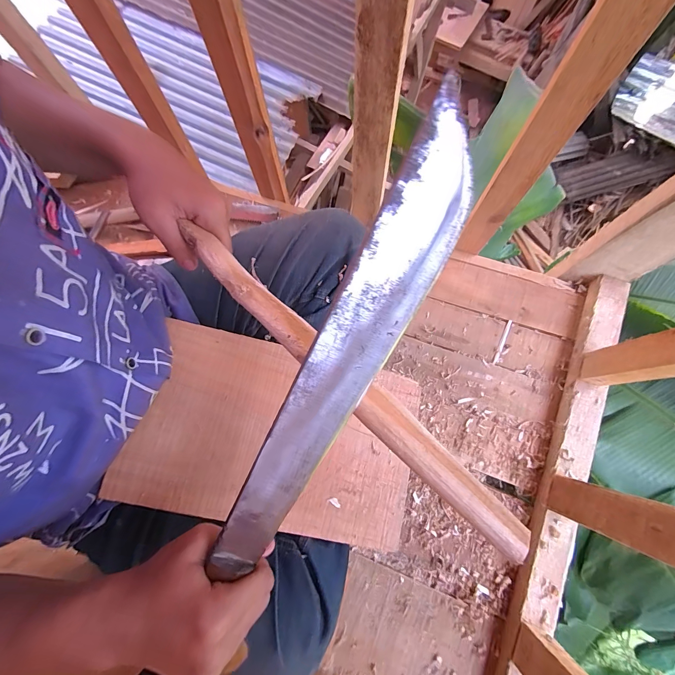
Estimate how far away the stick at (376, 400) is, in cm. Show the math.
Edges: (183, 220), (526, 555)
Physical size ≈ 32.9 cm
Size in pixels = √((526 - 183)² + (555 - 220)²) = 479 px
Focal length ≈ 330 px
Depth = focal length · physical size / size in pixels = 330 · 32.9 / 479 = 22.7 cm
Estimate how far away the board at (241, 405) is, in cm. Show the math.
Edges: (113, 461), (403, 519)
Physical size ≈ 34.0 cm
Size in pixels = √((403 - 113)² + (519 - 461)²) = 296 px
Depth = focal length · physical size / size in pixels = 330 · 34.0 / 296 = 37.9 cm
